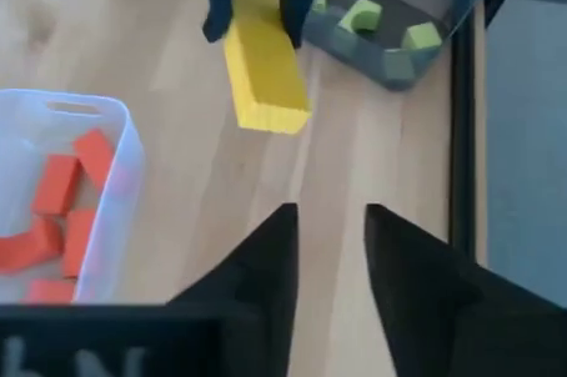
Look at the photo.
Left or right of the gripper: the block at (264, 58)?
left
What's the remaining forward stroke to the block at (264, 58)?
62 millimetres
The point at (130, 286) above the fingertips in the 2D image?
no
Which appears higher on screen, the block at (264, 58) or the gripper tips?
the block at (264, 58)
